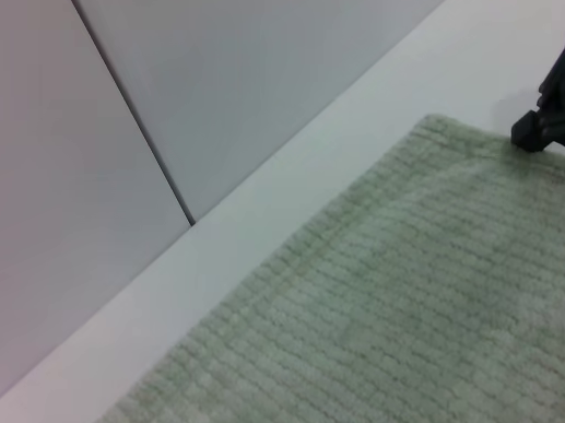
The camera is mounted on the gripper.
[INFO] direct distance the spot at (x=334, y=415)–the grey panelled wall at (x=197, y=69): 24 cm
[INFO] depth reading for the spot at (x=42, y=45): 36 cm
